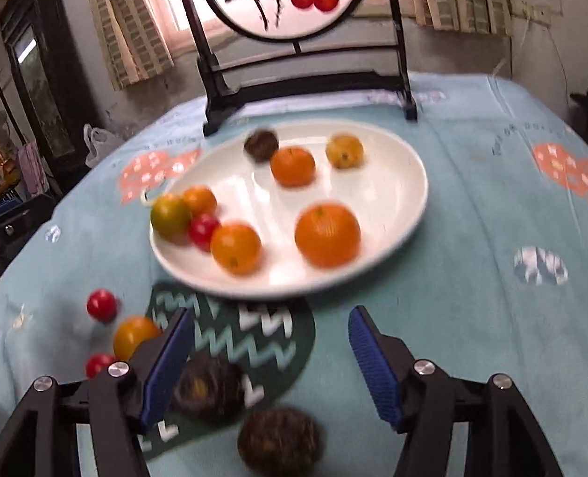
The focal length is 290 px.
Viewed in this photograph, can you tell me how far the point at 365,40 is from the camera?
83.4cm

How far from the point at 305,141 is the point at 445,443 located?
1.099 feet

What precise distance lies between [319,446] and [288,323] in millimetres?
85

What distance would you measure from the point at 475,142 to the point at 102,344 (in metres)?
0.448

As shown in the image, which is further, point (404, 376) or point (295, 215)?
point (295, 215)

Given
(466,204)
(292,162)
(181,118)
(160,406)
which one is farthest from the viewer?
(181,118)

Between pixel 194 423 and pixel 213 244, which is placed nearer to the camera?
pixel 194 423

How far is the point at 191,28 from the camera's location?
0.389 m

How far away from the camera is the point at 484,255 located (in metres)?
0.181

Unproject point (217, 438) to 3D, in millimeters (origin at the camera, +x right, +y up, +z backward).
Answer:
(-43, -119, -135)

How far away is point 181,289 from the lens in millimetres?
226

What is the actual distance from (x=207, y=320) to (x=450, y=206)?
22.4 centimetres

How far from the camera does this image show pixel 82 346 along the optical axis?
19.5cm

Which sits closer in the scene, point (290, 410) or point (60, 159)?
point (290, 410)

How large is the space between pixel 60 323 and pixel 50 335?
0.065 feet

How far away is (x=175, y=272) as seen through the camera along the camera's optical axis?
0.619ft

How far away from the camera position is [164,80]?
1106 mm

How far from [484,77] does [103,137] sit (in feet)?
4.472

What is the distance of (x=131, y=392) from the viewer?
63mm

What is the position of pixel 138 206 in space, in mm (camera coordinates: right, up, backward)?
(-204, 42, -338)

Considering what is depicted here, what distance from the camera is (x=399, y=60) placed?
1.200ft

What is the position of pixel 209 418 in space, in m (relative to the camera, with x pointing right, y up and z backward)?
(-0.046, -0.102, -0.133)

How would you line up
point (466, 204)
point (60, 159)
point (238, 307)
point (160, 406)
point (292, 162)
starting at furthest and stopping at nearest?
1. point (60, 159)
2. point (292, 162)
3. point (466, 204)
4. point (238, 307)
5. point (160, 406)
